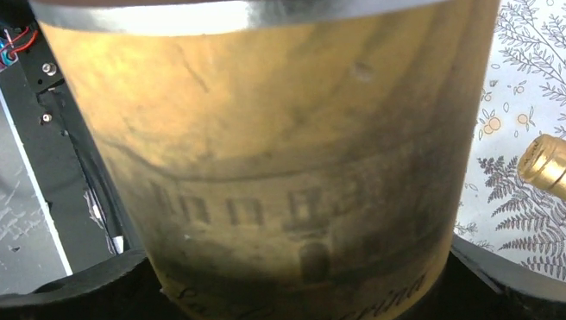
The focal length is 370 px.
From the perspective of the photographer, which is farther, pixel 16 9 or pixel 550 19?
pixel 16 9

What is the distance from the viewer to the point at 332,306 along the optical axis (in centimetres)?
6.7

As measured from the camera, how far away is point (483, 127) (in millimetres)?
327

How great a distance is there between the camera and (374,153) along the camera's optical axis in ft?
0.176

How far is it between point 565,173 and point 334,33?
0.653 ft

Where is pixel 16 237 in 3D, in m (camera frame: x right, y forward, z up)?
(-0.303, 0.443, -0.089)

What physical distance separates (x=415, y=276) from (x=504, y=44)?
1.100 feet

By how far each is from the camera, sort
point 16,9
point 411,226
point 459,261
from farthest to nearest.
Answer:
1. point 16,9
2. point 459,261
3. point 411,226

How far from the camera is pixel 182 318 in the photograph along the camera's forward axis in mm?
84

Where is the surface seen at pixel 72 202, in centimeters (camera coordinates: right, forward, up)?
(-23.1, 42.7, -4.7)

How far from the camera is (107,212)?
0.416 metres

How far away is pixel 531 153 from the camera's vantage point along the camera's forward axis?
0.647 ft

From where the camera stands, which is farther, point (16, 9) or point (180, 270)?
point (16, 9)

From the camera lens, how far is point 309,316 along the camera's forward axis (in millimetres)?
68

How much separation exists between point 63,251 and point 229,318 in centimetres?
43.1

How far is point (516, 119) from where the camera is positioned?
1.051 feet

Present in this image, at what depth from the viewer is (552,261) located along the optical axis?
30.5 cm

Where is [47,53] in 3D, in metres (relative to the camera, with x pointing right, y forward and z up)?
(-0.260, 0.435, 0.119)

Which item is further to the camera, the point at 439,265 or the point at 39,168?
the point at 39,168

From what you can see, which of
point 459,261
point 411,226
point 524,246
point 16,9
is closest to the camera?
point 411,226

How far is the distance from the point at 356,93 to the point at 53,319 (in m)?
0.056

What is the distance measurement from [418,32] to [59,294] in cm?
7.4

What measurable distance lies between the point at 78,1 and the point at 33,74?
47.7 centimetres
